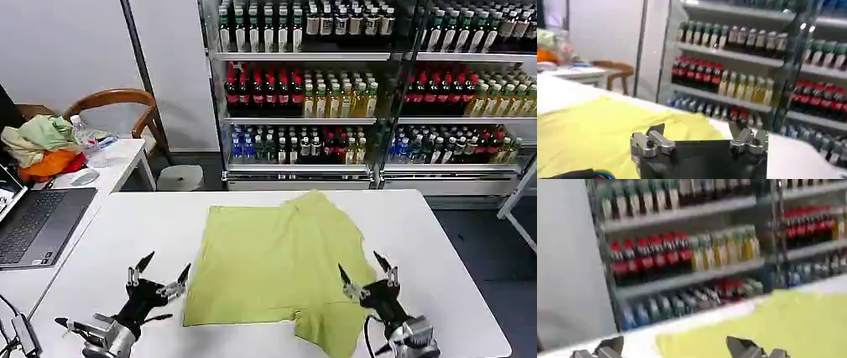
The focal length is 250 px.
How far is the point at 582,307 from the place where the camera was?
1.771 meters

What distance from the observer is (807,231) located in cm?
165.9

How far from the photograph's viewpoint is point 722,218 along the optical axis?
5.977 feet

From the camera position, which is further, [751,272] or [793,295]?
[751,272]

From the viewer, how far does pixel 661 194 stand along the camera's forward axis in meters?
1.331

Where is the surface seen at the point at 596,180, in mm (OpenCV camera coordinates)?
(-579, -530, 1480)

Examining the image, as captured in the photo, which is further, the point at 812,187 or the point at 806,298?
the point at 812,187

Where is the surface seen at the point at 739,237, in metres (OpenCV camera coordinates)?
(0.268, -0.179, 1.508)

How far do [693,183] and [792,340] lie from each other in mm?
1105

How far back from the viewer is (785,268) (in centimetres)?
149.3

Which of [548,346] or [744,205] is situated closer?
[744,205]

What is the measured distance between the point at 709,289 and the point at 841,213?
0.968 m

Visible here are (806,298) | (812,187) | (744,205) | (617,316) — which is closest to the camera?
(806,298)

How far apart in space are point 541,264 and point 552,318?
0.405 metres

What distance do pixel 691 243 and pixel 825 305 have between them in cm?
89.4

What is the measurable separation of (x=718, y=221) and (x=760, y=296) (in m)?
0.594

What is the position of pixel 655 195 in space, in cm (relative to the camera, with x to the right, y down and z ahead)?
(-19.4, -38.4, 132.5)

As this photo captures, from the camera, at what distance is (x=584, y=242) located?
1.714 metres

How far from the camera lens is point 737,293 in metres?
1.523

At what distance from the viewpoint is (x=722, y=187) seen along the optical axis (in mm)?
1453

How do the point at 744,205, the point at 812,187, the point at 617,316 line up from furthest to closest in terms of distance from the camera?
the point at 812,187 → the point at 744,205 → the point at 617,316

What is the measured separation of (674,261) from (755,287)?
1.745 feet

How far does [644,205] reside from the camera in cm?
131.4
